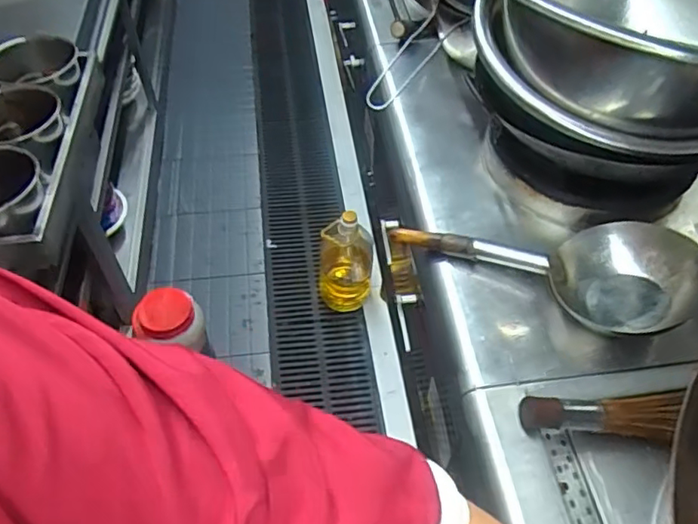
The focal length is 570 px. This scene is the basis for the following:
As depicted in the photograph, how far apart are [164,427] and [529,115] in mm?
721

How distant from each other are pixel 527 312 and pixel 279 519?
62.6 centimetres

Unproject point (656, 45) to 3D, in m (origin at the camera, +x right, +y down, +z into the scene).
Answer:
(0.352, -0.247, 0.660)

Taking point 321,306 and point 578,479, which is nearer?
point 578,479

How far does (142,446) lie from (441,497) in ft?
0.60

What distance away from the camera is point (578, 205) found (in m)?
0.94

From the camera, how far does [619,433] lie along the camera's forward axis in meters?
0.73

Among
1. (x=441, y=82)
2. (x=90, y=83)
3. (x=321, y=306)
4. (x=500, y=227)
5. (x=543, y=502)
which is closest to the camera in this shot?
(x=543, y=502)

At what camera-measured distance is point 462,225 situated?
0.97m

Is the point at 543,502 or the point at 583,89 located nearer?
the point at 543,502

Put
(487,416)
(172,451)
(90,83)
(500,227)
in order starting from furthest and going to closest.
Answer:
(90,83)
(500,227)
(487,416)
(172,451)

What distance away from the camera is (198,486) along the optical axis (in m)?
0.26

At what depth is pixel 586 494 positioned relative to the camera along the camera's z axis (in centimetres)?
73.6

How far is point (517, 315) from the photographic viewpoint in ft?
2.78

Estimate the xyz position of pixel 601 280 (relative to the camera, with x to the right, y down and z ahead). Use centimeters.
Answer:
(38.6, 2.8, 87.9)

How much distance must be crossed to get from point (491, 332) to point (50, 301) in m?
0.67

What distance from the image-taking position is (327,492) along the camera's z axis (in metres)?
0.31

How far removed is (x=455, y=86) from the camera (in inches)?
52.24

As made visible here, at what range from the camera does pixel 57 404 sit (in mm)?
229

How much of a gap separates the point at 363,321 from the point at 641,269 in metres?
1.00

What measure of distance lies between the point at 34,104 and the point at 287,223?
1.10 meters

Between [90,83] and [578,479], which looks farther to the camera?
[90,83]

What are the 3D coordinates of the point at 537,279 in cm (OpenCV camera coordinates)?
(28.4, 2.7, 86.7)
